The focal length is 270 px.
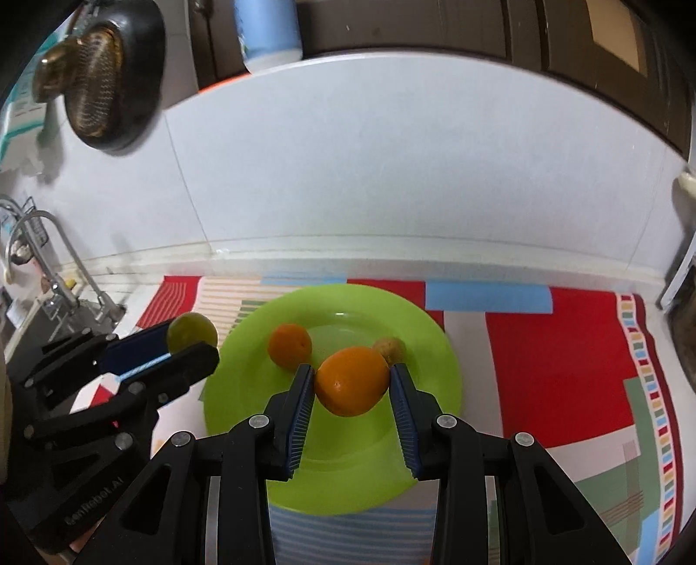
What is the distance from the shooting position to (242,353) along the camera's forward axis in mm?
237

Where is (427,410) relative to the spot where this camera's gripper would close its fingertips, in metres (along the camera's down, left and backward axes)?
(0.001, -0.024, 0.048)

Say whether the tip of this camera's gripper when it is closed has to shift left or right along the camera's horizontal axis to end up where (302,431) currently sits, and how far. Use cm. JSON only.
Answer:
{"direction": "left", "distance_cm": 1.8}

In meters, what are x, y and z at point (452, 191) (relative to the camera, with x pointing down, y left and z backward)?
(-0.102, -0.095, -0.227)

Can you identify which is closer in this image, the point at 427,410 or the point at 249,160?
the point at 427,410

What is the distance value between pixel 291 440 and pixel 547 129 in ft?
0.950

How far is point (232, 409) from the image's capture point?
0.198 m

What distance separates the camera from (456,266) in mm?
268

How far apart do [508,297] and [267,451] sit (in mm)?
280

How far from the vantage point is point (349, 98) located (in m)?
0.179

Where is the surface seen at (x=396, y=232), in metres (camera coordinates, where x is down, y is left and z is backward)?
(-0.069, -0.047, -0.271)

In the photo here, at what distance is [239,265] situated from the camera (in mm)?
313

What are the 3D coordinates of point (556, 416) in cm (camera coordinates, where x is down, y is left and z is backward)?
(10.4, -18.2, -16.9)

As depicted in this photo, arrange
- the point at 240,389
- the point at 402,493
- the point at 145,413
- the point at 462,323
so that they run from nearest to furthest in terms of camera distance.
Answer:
the point at 145,413, the point at 402,493, the point at 240,389, the point at 462,323

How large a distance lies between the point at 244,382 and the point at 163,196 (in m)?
0.260

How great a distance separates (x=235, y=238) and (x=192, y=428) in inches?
8.83

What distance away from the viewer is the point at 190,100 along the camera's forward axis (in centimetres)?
17.9

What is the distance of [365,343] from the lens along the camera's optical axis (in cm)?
24.5

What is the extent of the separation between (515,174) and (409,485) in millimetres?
272

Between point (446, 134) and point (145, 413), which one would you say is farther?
point (446, 134)

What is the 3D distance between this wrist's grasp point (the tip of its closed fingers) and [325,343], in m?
0.123

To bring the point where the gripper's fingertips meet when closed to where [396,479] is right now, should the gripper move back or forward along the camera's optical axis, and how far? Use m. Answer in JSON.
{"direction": "forward", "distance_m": 0.019}

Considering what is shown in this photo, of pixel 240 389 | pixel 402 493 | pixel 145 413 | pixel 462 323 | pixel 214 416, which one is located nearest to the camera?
pixel 145 413

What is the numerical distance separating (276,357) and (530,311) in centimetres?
26.5

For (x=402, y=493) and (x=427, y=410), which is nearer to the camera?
(x=427, y=410)

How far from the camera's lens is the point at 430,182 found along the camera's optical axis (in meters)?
0.225

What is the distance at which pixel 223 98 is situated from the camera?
180mm
